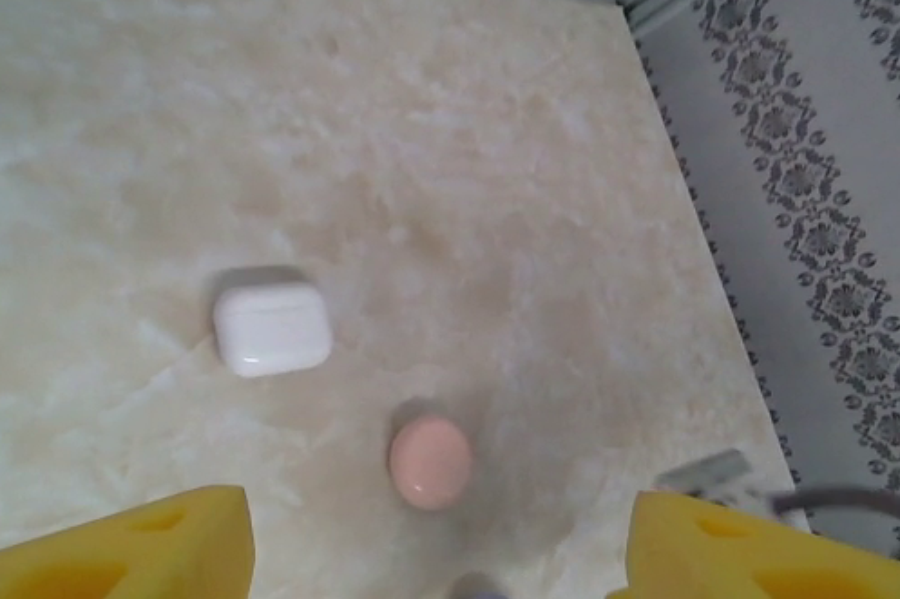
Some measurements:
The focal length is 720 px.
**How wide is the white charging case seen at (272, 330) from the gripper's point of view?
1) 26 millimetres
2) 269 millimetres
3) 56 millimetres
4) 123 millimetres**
3)

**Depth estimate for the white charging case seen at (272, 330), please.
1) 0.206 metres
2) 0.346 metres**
2)

